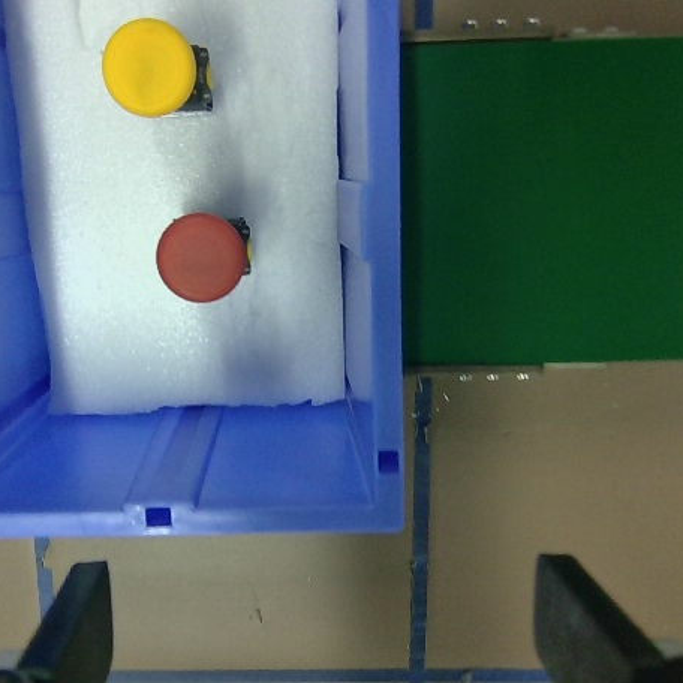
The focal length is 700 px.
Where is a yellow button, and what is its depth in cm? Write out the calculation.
Location: (147, 57)
Opposite edges: (149, 18), (149, 116)
Span in pixels = 116 - 18 = 98 px
Physical span ≈ 3.8 cm
Depth = focal length * physical span / span in pixels = 700 * 3.8 / 98 = 27.1 cm
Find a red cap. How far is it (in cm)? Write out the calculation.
Location: (201, 252)
Opposite edges: (158, 257), (246, 257)
Span in pixels = 246 - 158 = 88 px
Physical span ≈ 3.8 cm
Depth = focal length * physical span / span in pixels = 700 * 3.8 / 88 = 30.2 cm
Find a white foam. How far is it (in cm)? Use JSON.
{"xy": [111, 174], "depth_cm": 37.2}
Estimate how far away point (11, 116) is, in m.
0.38
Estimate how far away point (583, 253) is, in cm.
34.2
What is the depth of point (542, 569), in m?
0.14
